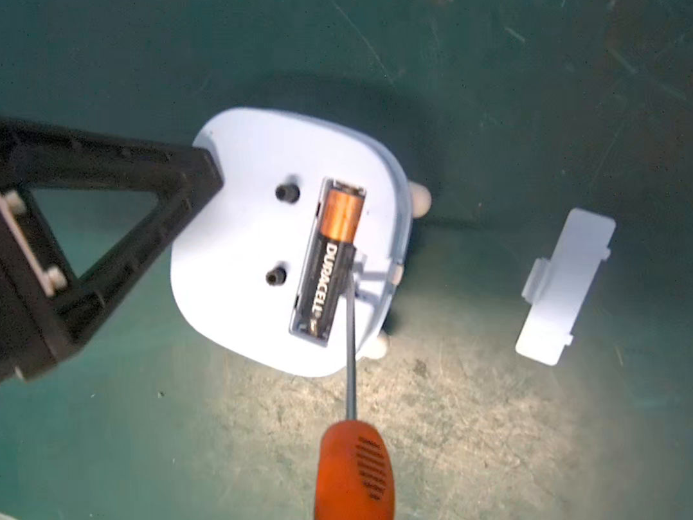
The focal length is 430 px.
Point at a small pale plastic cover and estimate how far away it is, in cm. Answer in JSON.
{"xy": [562, 286], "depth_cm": 17.1}
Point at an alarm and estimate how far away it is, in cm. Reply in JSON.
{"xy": [252, 265], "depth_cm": 17.1}
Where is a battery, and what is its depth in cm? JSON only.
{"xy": [330, 256], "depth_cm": 15.9}
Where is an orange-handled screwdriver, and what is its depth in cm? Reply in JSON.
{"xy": [353, 473], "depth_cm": 9.2}
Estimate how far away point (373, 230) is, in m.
0.158
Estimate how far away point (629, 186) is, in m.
0.160
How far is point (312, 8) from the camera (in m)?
0.185
